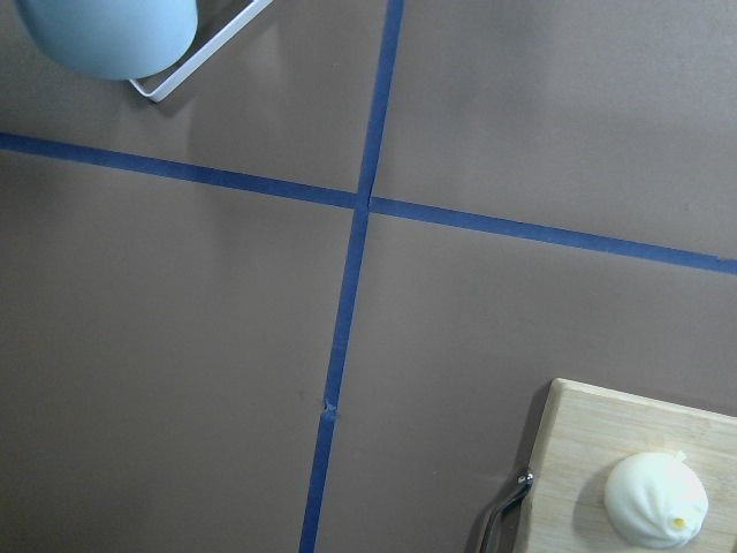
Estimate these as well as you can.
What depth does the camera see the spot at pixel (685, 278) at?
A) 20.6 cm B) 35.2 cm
B
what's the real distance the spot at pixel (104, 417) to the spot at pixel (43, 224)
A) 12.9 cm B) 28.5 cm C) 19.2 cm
A
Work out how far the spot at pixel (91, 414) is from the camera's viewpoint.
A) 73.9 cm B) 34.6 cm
B
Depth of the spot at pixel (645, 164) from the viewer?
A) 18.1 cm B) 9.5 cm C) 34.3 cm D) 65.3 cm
C
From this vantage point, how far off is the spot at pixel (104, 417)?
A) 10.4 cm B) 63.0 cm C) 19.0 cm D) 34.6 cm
D
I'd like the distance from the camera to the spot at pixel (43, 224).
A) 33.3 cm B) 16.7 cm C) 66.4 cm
A
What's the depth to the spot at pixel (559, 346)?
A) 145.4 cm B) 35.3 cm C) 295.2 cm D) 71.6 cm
B
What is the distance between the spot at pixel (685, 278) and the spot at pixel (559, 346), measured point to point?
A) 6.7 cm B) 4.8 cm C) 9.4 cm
C
